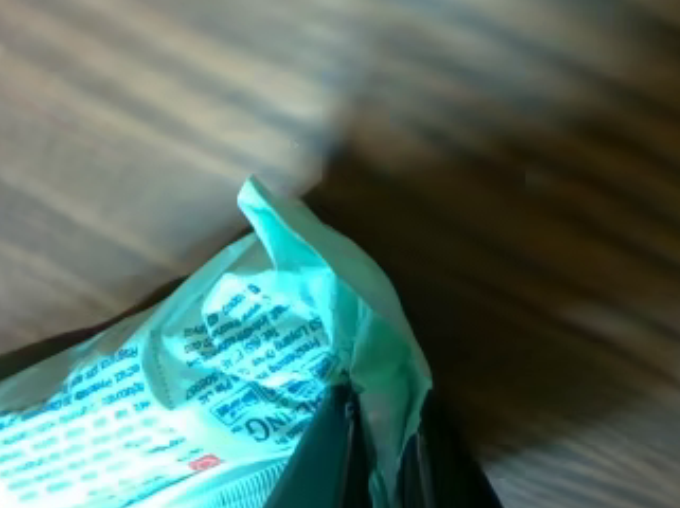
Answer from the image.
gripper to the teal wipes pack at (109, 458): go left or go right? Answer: Left.
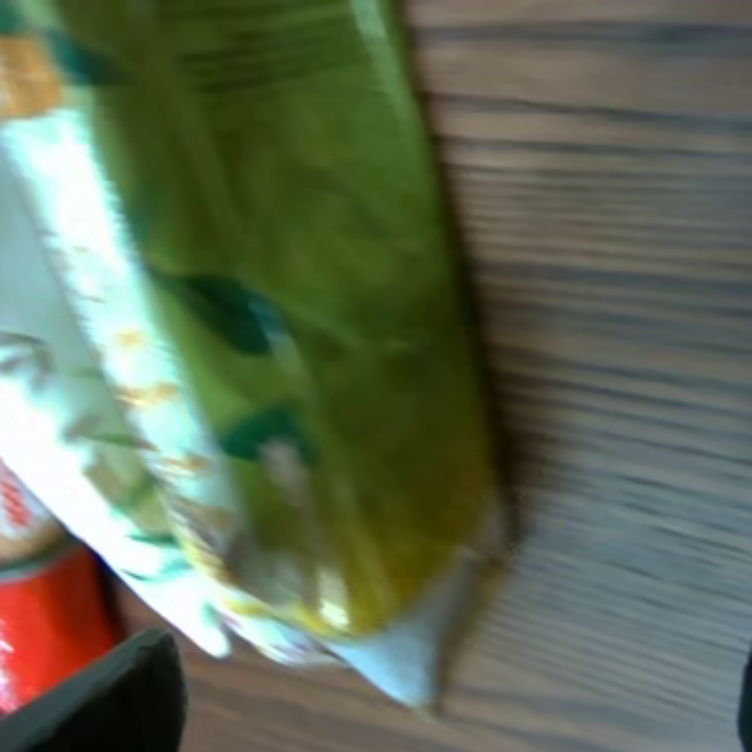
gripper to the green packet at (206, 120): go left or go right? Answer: Left.
